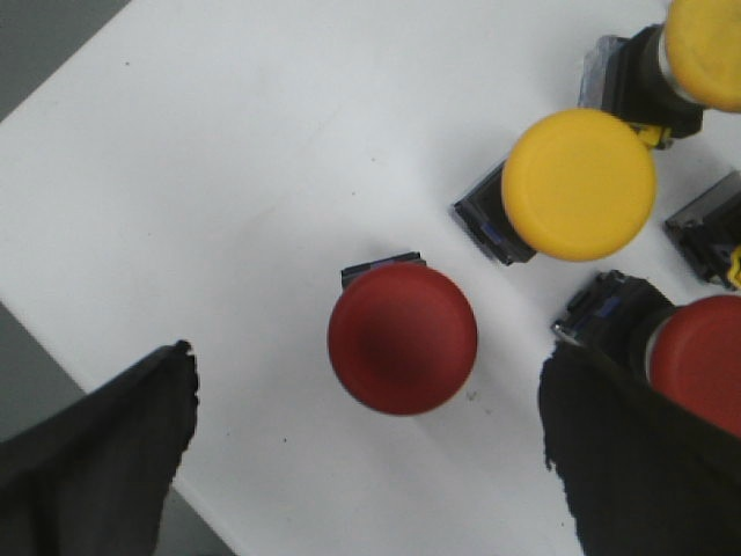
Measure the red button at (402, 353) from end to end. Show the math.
Actual size ≈ 3.8 cm
Edge pixels: (402, 263), (402, 414)
Apparent size = 414 - 263 = 151 px
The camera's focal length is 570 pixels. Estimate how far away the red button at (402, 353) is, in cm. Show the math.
Depth = focal length · actual size / apparent size = 570 · 3.8 / 151 = 14.3 cm
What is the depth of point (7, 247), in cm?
21.6
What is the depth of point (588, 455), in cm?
9.8
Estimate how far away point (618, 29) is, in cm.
21.9
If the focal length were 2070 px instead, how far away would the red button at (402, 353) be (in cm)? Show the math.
Depth = focal length · actual size / apparent size = 2070 · 3.8 / 151 = 52.1 cm
